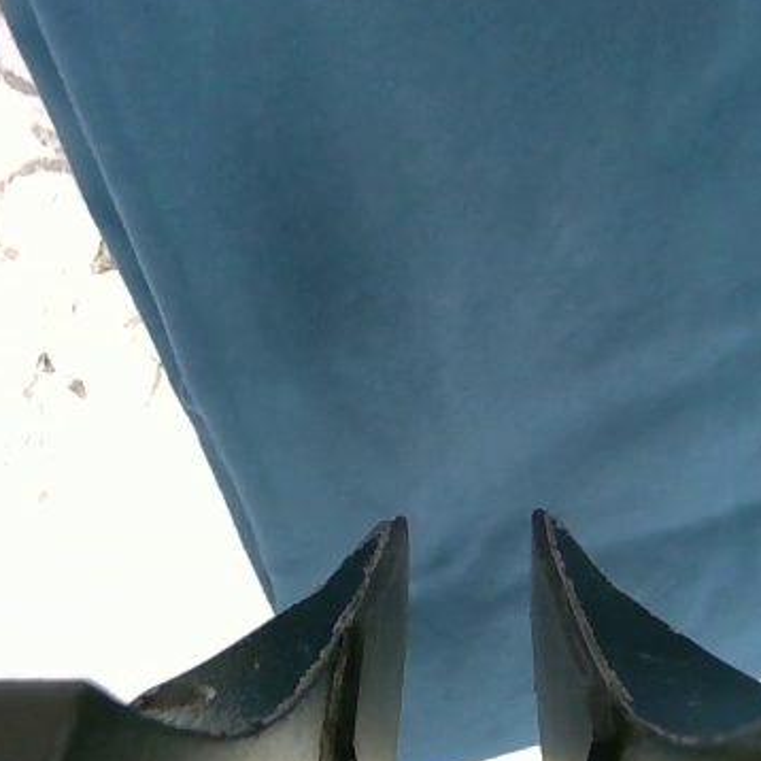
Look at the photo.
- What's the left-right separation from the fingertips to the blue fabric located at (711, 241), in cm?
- 5.3 cm to the right
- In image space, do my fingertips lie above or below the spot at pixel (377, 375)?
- below
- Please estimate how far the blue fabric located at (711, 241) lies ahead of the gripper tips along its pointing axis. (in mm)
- 68 mm
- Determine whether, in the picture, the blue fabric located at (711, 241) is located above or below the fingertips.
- above
